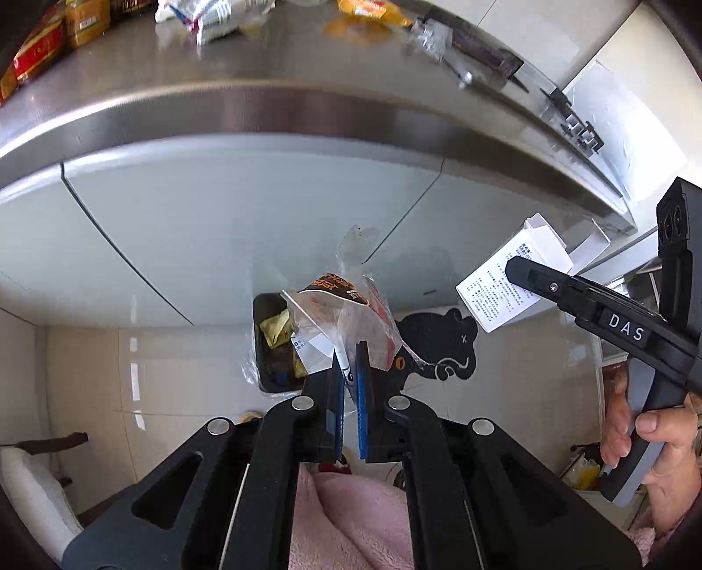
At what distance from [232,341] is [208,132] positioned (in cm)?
78.0

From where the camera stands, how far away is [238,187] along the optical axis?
0.22 meters

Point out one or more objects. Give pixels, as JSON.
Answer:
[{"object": "crumpled clear plastic wrapper", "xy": [351, 307]}, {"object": "dark bin", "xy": [274, 347]}]

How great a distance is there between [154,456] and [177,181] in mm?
913

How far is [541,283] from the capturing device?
5.29 inches

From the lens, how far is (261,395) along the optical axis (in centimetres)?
76.7

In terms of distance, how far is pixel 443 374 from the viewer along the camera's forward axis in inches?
38.67

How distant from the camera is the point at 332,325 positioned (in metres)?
0.12

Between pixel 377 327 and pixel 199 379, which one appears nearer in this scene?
pixel 377 327

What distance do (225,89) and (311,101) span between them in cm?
5.1

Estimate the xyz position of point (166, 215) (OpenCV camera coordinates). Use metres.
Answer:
(-0.195, -0.071, 0.230)

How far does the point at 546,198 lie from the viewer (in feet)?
0.89

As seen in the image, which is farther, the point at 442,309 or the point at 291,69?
the point at 442,309

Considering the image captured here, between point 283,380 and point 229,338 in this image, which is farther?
point 229,338

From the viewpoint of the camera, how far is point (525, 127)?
0.22 metres

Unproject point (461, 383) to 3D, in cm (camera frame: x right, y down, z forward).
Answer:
(45.5, 41.7, 99.4)

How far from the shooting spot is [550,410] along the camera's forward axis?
1.12 meters

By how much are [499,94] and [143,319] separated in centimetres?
89.4
